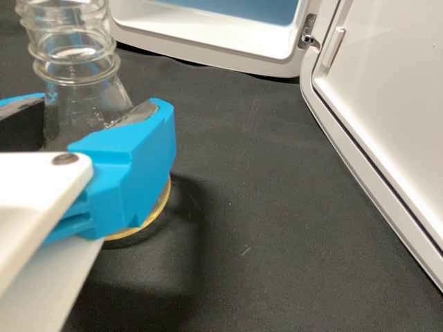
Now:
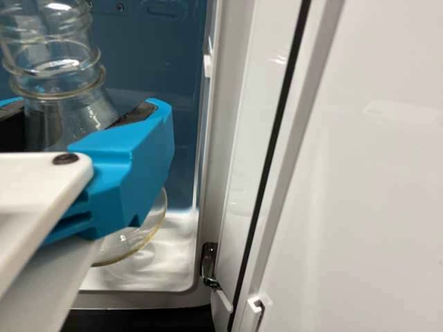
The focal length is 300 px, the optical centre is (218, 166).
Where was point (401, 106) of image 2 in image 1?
out of view
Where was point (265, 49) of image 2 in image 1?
out of view
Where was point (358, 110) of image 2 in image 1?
out of view
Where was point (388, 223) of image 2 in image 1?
out of view
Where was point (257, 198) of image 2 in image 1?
out of view
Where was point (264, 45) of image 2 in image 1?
out of view
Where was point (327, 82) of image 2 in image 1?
out of view
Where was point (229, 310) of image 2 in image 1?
[317, 51]
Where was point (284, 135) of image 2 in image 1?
out of view
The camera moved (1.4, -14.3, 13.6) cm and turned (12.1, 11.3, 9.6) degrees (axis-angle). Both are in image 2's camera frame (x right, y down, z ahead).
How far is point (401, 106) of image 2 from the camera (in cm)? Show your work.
Same point in image 1: out of view, so can't triangulate
Depth by eye ≈ 8.0 cm
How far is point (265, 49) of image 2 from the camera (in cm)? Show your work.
Same point in image 1: out of view, so can't triangulate
Depth by eye ≈ 11.9 cm
